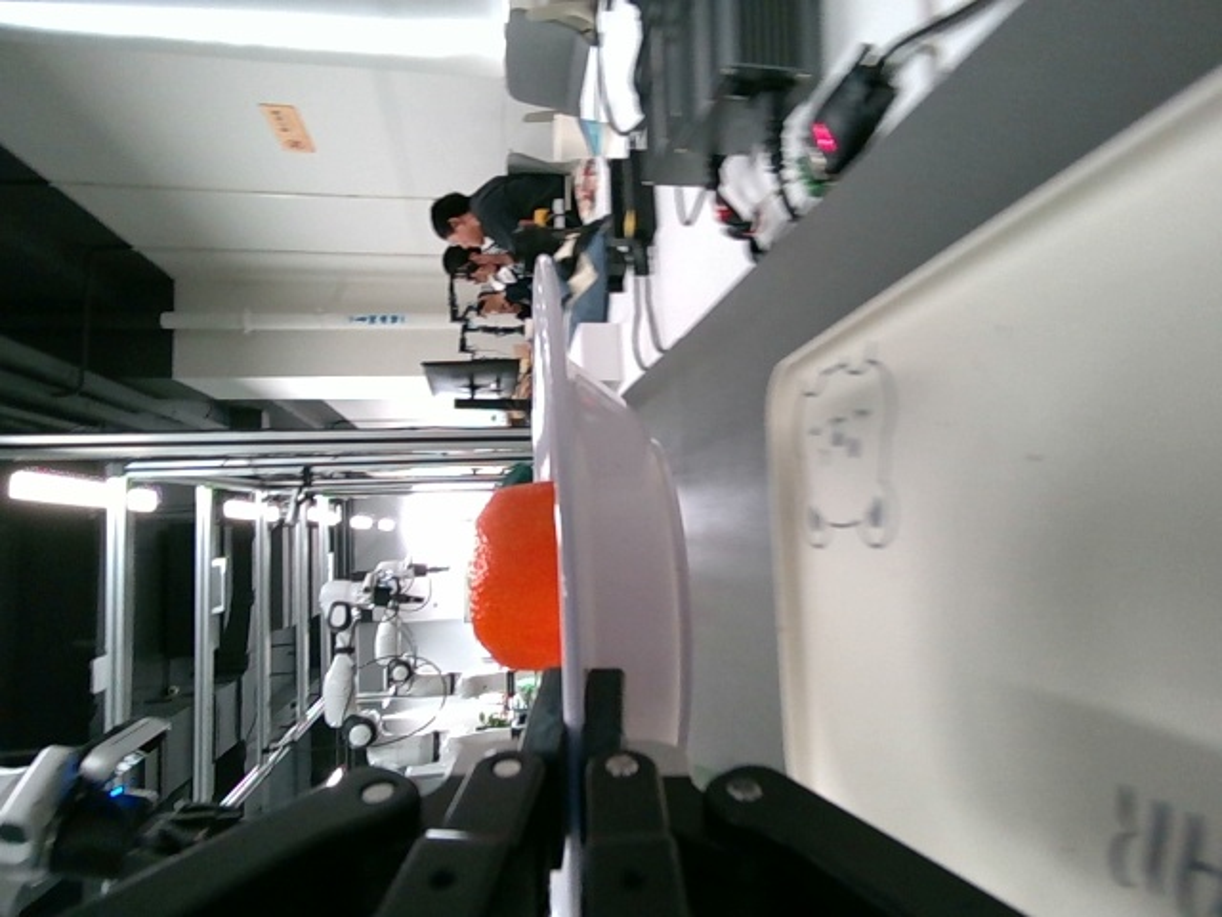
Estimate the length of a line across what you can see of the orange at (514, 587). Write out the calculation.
True span ≈ 5.9 cm
Opposite edges: (514, 486), (514, 667)
Span in the image = 667 - 486 = 181 px
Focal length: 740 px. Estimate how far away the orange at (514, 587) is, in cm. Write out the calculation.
Depth = focal length · true span / span in the image = 740 · 5.9 / 181 = 24.1 cm
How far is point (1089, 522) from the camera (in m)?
0.23
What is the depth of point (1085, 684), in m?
0.23
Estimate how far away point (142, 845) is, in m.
0.62
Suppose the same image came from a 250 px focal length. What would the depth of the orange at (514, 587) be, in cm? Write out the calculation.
Depth = focal length · true span / span in the image = 250 · 5.9 / 181 = 8.1 cm
